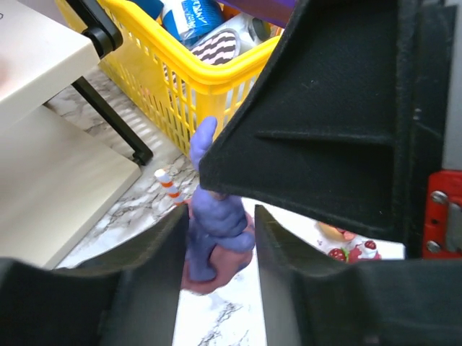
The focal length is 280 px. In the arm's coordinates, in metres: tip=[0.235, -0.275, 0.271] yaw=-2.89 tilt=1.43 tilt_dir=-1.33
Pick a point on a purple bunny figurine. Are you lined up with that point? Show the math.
Purple bunny figurine: pixel (220, 234)
Where the gripper would land, going straight down: (220, 212)
Error right in the picture ~ 0.000 m
Error up in the picture ~ -0.010 m
Picture right, in the arm's axes = (cos(yaw), sin(yaw)) = (cos(-2.89), sin(-2.89)) = (-0.969, -0.249)
Picture up, in the arm's axes = (-sin(yaw), cos(yaw)) = (0.249, -0.969)
Move = error right * picture right + error up * picture up = 0.000 * (-0.969, -0.249) + (-0.010) * (0.249, -0.969) = (-0.002, 0.010) m
New position = tip + move = (0.235, -0.275) + (-0.002, 0.010) = (0.233, -0.265) m
Length of the move = sqrt((-0.002)**2 + 0.010**2) = 0.010 m
Lined up (within 0.02 m)? 0.010 < 0.02, so yes
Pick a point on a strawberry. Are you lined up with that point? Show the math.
Strawberry: pixel (372, 246)
Where the gripper would land, going straight down: (220, 212)
Error right in the picture ~ 0.204 m
Error up in the picture ~ 0.048 m (measured in the arm's xy plane; from this camera angle, the point appears below the landing spot)
Picture right, in the arm's axes = (cos(yaw), sin(yaw)) = (cos(-2.89), sin(-2.89)) = (-0.969, -0.249)
Picture up, in the arm's axes = (-sin(yaw), cos(yaw)) = (0.249, -0.969)
Move = error right * picture right + error up * picture up = 0.204 * (-0.969, -0.249) + 0.048 * (0.249, -0.969) = (-0.186, -0.097) m
New position = tip + move = (0.235, -0.275) + (-0.186, -0.097) = (0.049, -0.372) m
Length of the move = sqrt((-0.186)**2 + (-0.097)**2) = 0.210 m
Lined up (within 0.02 m)? 0.210 >= 0.02, so no
